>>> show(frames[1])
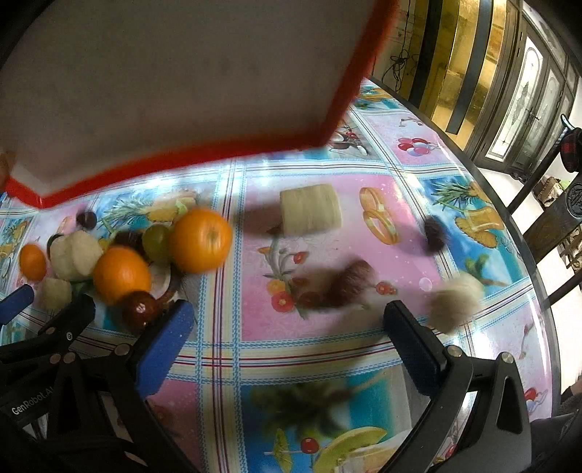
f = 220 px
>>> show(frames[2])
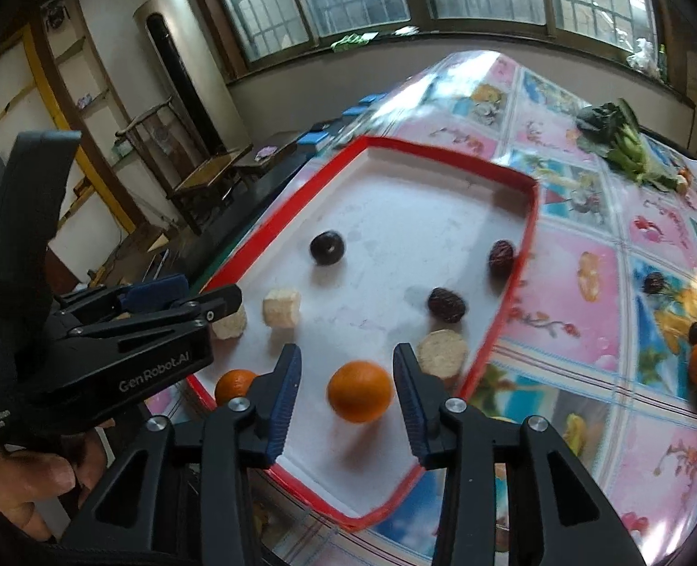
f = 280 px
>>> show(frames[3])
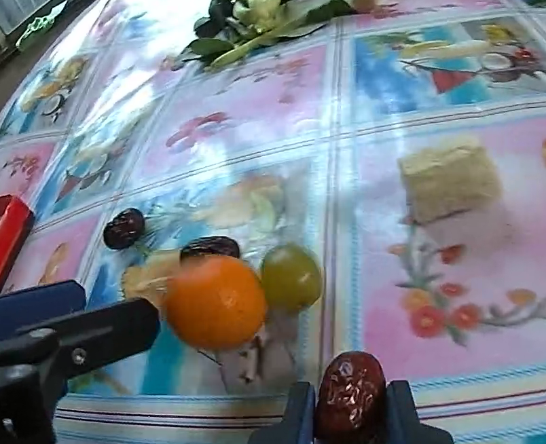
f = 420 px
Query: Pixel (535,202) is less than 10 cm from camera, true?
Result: Nope
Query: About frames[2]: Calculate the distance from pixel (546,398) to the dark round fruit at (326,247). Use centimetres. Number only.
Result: 19.2
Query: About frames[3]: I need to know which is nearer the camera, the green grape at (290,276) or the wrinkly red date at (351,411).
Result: wrinkly red date
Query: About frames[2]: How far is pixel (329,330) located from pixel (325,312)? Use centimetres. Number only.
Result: 1.6
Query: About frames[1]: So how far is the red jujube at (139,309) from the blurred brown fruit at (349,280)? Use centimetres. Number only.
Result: 10.4
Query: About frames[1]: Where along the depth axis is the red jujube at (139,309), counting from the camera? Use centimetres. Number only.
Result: 8.6
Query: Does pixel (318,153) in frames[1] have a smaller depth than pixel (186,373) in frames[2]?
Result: Nope
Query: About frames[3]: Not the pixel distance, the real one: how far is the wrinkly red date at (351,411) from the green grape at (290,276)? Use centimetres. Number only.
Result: 5.3
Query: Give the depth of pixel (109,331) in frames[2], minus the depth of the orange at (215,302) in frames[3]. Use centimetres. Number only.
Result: -4.4
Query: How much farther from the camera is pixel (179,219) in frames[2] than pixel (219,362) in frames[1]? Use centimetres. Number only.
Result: 161.5
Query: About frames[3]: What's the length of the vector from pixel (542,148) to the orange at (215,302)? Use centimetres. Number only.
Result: 15.5
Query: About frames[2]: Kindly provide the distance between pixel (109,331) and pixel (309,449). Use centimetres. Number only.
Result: 12.9
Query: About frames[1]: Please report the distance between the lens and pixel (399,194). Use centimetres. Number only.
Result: 16.7
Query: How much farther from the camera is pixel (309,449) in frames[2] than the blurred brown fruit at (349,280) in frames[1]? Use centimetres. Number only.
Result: 4.3
